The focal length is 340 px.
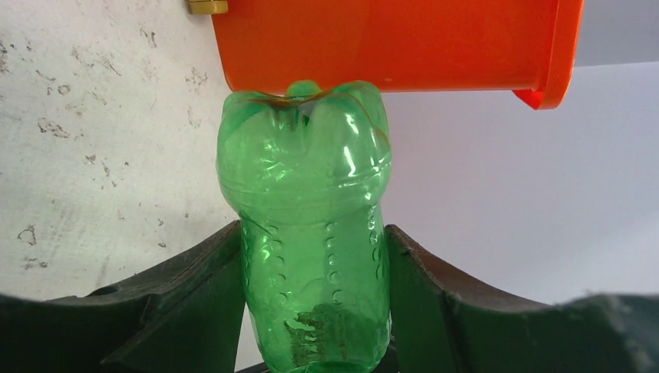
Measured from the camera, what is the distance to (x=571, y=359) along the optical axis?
37 mm

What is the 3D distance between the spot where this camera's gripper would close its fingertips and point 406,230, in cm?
70.7

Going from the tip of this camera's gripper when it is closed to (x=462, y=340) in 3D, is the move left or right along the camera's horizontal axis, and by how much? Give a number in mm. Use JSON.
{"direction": "right", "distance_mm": 29}

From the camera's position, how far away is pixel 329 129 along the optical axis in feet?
0.338

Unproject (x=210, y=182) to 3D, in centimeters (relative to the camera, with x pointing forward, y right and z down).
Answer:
(41.7, -14.6, -1.1)

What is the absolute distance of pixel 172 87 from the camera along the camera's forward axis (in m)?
0.356

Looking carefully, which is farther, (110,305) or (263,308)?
(263,308)

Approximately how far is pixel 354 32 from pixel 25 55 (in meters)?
0.282

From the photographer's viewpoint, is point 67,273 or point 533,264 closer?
point 67,273

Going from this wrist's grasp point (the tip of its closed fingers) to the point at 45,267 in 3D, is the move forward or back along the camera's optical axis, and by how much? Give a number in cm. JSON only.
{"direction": "forward", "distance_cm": 9.7}

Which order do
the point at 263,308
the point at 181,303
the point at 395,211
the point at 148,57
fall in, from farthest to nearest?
the point at 395,211
the point at 148,57
the point at 263,308
the point at 181,303

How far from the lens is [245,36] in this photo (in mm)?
405

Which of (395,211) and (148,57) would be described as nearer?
(148,57)

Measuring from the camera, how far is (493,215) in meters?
0.772

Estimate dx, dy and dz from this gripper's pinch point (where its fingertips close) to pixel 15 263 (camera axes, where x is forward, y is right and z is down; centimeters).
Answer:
(8.1, -21.1, 3.4)

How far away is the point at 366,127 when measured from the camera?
0.106 metres

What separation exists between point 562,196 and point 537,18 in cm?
58.3

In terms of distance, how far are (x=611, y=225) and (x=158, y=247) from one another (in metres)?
0.844

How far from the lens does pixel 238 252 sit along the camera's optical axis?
0.119m

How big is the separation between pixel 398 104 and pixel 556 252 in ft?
1.696

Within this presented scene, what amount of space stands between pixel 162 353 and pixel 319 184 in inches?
2.35

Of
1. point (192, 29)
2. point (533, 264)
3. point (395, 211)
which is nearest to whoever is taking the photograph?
point (192, 29)

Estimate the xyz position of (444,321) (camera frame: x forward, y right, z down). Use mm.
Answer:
(67, 23, 26)

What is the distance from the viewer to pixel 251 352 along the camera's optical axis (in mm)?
516

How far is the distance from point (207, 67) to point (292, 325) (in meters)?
0.372

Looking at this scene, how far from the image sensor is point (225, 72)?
43.5cm

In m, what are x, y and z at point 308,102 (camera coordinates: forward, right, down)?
(0.108, -0.006, -0.028)
